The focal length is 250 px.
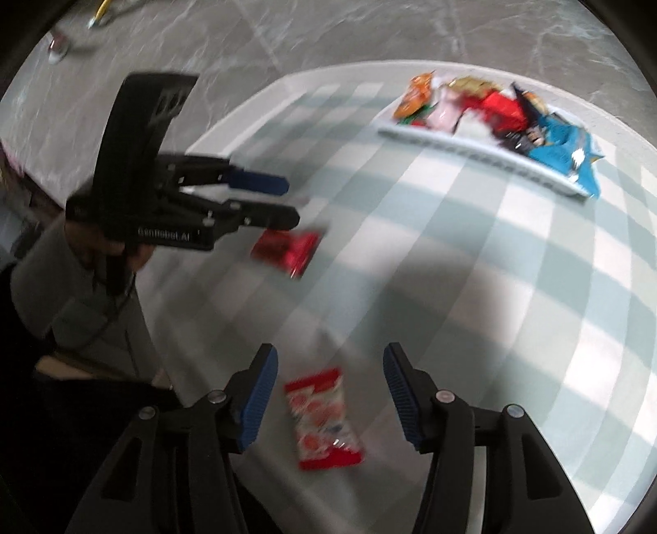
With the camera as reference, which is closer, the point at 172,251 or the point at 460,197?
the point at 460,197

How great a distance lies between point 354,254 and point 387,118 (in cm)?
20.3

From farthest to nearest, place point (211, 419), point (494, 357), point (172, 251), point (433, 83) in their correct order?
point (172, 251)
point (433, 83)
point (494, 357)
point (211, 419)

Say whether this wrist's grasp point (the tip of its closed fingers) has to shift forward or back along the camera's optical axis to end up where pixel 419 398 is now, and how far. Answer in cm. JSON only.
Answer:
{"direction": "back", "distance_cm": 5.3}

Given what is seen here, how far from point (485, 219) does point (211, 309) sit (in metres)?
0.277

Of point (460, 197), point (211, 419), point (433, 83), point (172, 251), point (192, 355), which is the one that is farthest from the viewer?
point (172, 251)

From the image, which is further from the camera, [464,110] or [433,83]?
[433,83]

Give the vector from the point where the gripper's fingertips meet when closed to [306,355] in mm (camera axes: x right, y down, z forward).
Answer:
(-17, 18, 53)

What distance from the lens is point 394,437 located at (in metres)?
0.131

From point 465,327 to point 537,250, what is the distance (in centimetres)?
9.5

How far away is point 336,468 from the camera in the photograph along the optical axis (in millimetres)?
132

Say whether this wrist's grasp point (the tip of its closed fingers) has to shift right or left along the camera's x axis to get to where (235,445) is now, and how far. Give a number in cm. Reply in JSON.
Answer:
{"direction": "left", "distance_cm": 3.0}

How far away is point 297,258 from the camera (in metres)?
0.217

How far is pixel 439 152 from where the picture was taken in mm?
234

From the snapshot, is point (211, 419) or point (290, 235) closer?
point (211, 419)

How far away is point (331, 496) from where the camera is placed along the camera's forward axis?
122 mm

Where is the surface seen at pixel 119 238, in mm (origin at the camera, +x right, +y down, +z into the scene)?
(-123, -26, 108)

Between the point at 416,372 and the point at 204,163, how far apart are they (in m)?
0.219

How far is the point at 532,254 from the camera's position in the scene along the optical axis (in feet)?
0.485

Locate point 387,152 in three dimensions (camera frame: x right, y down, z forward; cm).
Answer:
(7.1, -15.4, 26.3)

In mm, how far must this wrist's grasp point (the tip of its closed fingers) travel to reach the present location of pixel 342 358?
46

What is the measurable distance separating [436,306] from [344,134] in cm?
28.2

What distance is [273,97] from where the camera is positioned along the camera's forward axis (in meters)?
0.498

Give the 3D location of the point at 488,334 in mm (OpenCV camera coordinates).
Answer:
(107, 35, 139)

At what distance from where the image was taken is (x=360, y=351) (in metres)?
0.169

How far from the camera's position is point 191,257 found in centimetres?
30.6

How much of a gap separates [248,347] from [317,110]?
43.3 centimetres
